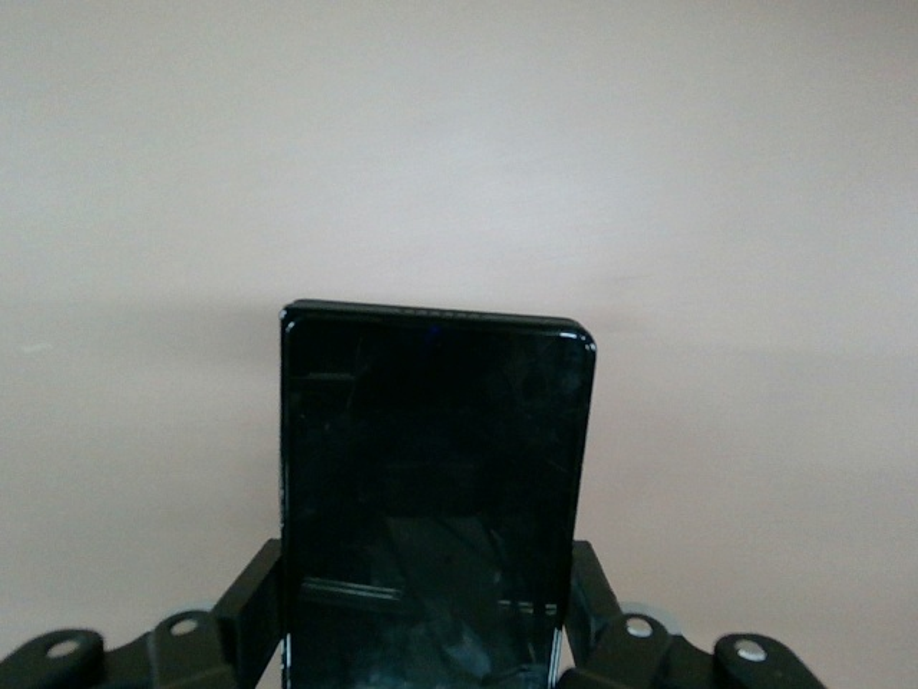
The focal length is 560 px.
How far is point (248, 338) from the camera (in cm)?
28.0
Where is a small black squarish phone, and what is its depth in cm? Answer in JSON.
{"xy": [435, 424], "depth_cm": 12.8}
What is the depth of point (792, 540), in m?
0.32
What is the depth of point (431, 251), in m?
0.28
